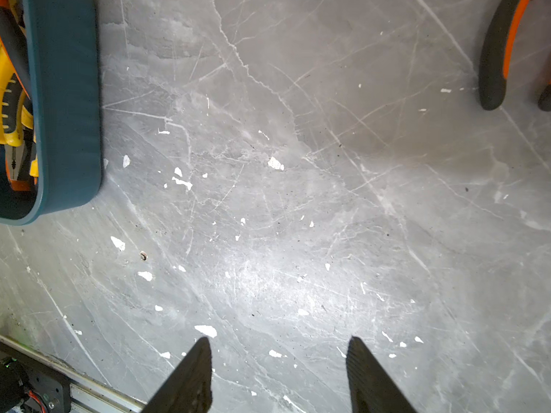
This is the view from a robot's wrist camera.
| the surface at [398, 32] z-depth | 178 millimetres |
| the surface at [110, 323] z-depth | 303 millimetres |
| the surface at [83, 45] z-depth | 234 millimetres |
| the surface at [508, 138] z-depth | 168 millimetres |
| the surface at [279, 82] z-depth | 207 millimetres |
